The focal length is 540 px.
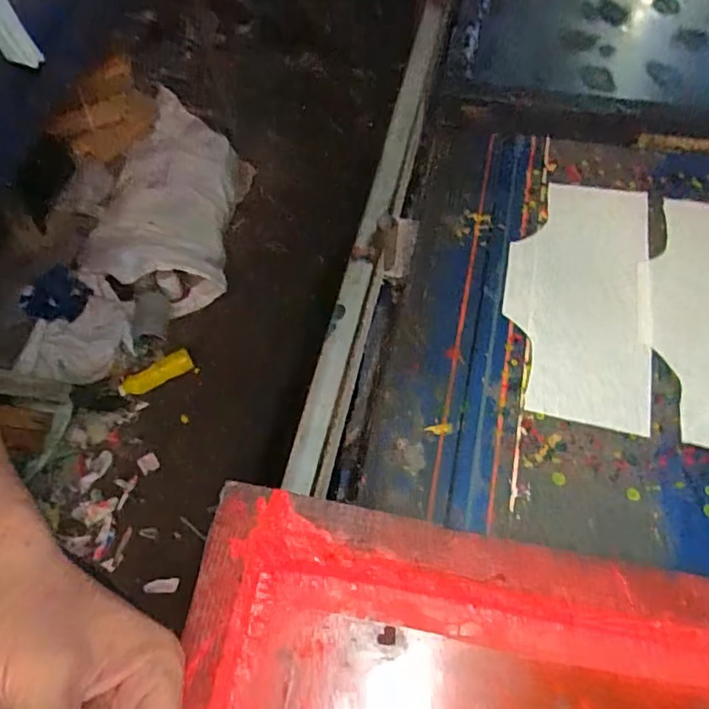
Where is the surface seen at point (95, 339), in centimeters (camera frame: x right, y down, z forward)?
(-68.3, -3.8, 142.4)

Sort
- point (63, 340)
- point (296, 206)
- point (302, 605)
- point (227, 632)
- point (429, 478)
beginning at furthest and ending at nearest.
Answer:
point (296, 206) > point (63, 340) > point (429, 478) > point (302, 605) > point (227, 632)

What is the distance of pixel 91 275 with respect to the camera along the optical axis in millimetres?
1523

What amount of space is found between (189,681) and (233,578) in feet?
0.189

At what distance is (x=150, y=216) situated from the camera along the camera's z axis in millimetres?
1631

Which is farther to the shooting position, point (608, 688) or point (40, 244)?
point (40, 244)

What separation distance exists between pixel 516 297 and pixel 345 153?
136.7cm

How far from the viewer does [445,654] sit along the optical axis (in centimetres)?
34.2

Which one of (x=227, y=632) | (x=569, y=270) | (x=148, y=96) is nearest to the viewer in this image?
(x=227, y=632)

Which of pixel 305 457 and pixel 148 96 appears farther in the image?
pixel 148 96

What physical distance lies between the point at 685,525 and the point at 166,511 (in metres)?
1.216

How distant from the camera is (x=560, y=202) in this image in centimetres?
59.8

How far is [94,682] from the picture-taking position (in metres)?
0.238

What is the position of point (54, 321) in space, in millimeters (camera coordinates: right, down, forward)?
(-808, -89, 1453)

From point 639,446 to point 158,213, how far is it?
1521 millimetres

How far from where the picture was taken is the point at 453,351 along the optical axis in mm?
509

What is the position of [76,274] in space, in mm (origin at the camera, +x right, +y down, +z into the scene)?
(-771, -220, 1504)

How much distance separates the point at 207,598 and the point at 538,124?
0.600 meters

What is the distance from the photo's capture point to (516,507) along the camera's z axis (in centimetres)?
43.2

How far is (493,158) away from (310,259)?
124.5 cm

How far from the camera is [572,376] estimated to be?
48.6 centimetres

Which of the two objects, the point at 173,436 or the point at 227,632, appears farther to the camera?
the point at 173,436

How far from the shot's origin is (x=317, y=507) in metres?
0.348
